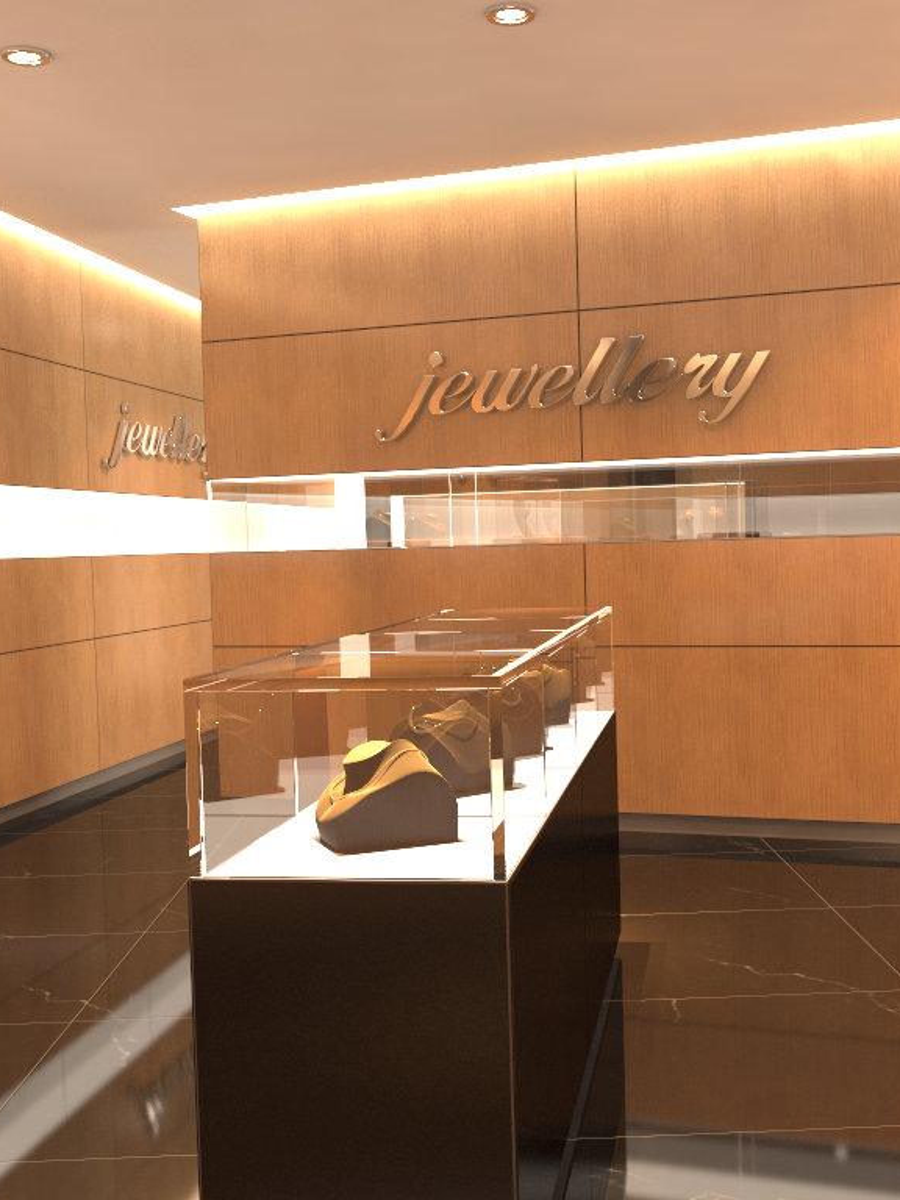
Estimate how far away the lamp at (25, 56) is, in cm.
511.7
